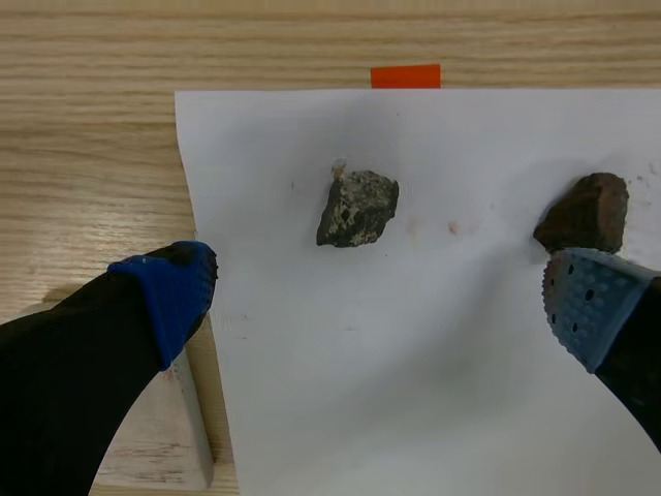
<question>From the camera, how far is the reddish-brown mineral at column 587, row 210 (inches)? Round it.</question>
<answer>5 inches</answer>
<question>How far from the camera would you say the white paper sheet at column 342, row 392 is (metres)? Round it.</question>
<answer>0.18 metres</answer>
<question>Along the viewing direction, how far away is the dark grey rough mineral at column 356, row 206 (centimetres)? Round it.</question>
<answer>12 centimetres</answer>
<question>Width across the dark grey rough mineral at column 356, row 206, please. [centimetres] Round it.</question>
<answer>2 centimetres</answer>
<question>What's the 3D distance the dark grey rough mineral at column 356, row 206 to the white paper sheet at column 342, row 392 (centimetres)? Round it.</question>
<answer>9 centimetres</answer>
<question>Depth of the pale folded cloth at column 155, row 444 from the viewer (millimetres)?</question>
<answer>180 millimetres</answer>
